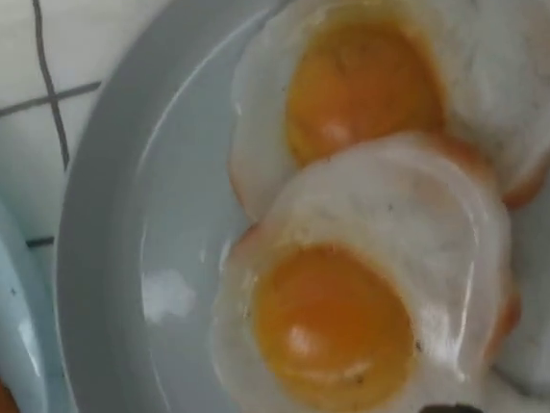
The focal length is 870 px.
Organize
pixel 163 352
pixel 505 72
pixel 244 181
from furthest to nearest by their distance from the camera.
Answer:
pixel 163 352
pixel 244 181
pixel 505 72

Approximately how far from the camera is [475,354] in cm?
19.3

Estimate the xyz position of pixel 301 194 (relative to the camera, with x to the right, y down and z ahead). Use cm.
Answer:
(0.6, -0.3, 20.7)

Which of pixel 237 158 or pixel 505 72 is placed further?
pixel 237 158

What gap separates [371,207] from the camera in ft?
0.645

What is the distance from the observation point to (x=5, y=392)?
267 mm

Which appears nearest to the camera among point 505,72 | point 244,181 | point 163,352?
point 505,72

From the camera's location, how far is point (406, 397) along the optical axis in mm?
201

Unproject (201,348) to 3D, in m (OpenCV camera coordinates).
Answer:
(-0.020, 0.039, 0.239)

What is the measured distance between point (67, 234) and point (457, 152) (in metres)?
0.105

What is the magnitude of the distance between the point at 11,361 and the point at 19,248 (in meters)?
0.042

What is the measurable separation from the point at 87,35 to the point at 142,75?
0.034 meters

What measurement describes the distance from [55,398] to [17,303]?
3.5 centimetres

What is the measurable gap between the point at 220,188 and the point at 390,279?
0.057m

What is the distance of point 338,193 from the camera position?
0.201 metres

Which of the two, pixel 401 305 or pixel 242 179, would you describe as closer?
pixel 401 305

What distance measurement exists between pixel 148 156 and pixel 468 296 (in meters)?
0.095

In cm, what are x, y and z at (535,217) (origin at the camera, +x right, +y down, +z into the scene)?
(5.8, 0.3, 20.0)

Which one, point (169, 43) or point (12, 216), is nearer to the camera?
point (169, 43)

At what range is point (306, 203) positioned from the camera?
0.206 m

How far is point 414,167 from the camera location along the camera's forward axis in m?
0.192

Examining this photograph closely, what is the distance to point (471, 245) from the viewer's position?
7.46 inches

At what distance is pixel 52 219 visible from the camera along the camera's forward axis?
0.846 ft
